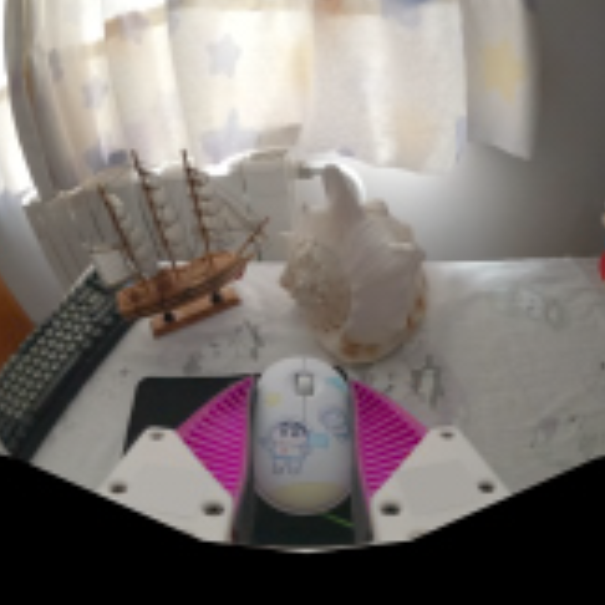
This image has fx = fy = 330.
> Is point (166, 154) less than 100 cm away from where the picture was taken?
Yes.
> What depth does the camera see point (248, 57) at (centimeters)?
About 47 cm from the camera.
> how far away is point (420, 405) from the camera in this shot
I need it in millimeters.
Roughly 317 mm.
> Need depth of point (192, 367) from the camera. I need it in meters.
0.38 m, roughly.
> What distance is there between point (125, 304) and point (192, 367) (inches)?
Roughly 4 in.
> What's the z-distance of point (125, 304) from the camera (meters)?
Maybe 0.36 m.
